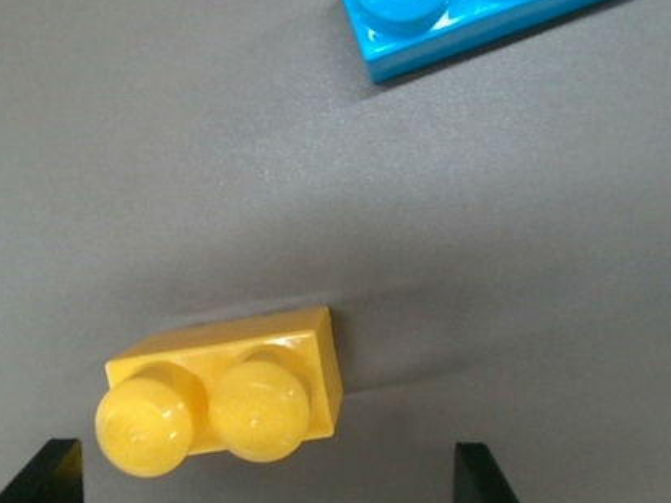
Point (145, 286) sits 21.3 cm from the camera.
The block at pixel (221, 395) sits 16.0 cm from the camera.
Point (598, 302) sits 20.3 cm from the camera.
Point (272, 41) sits 20.2 cm from the camera.
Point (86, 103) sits 20.8 cm from the camera.
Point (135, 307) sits 21.4 cm from the camera.
